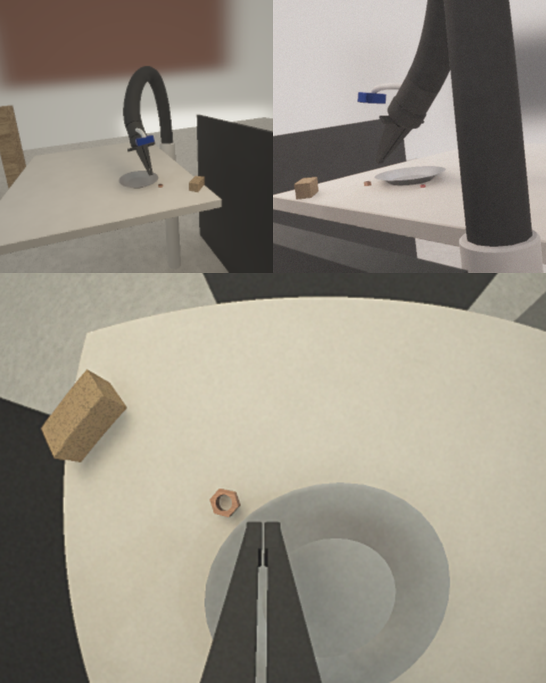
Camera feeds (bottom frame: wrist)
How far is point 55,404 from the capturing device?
1144mm

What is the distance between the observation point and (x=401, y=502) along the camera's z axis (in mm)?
148

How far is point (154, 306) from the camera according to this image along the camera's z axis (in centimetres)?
111.1

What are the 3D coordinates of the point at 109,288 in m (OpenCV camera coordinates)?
(-0.980, -1.112, 1.153)

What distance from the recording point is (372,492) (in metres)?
0.150

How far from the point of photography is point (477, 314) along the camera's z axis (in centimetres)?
16.2

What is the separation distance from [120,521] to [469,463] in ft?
0.837

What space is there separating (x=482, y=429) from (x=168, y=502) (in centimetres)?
23.2

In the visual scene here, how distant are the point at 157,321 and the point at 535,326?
159.9 centimetres

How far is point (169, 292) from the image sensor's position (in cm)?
110.7

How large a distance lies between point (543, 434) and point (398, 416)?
0.152 metres

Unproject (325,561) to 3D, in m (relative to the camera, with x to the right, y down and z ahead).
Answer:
(0.032, 0.052, 0.164)

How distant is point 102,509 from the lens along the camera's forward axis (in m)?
0.183

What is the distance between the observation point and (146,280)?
3.700ft

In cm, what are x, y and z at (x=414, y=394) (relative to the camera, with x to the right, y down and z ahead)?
(9.8, -5.5, 16.6)

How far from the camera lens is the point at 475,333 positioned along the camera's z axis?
16.2 cm
